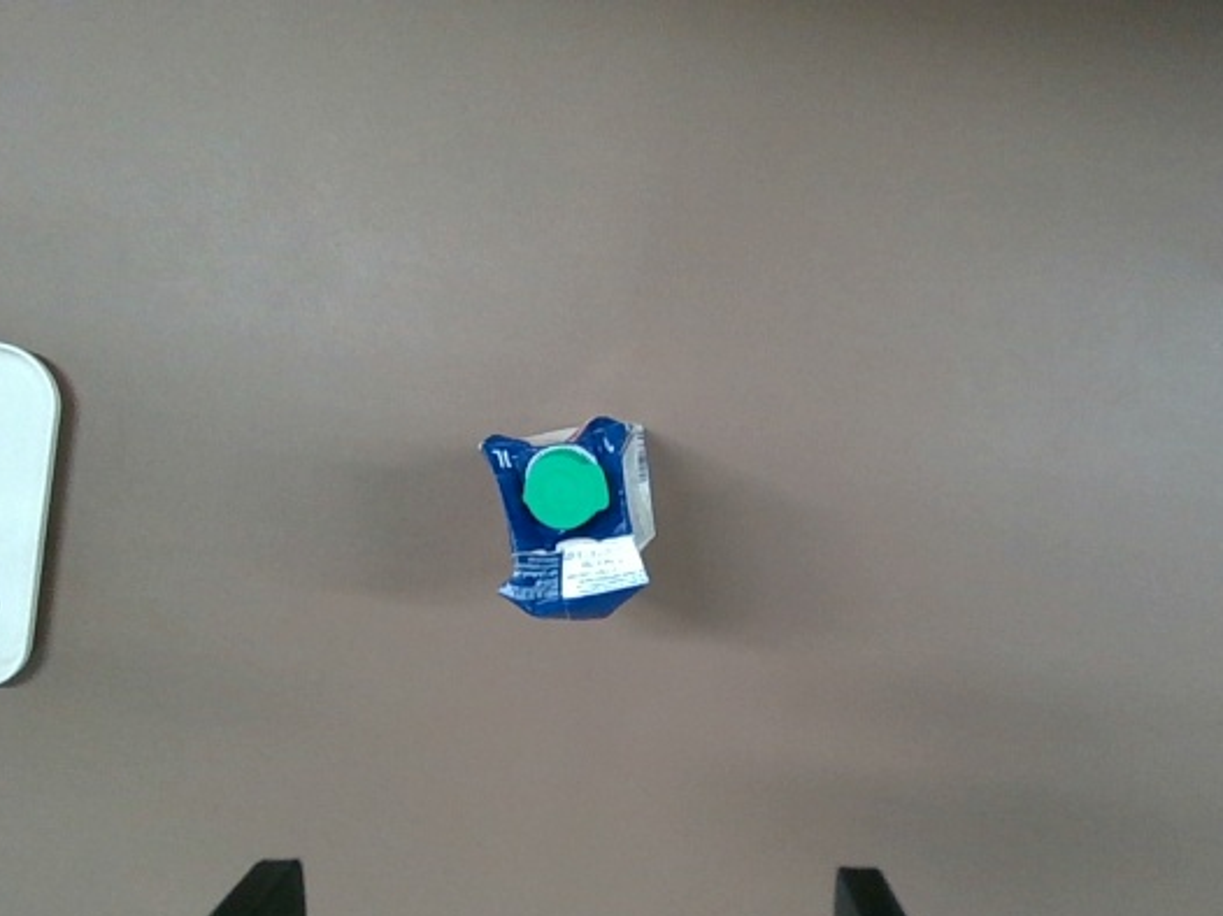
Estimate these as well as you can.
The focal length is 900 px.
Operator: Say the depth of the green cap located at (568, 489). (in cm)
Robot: About 35.4 cm from the camera.
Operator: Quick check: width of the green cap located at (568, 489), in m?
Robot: Looks like 0.033 m.
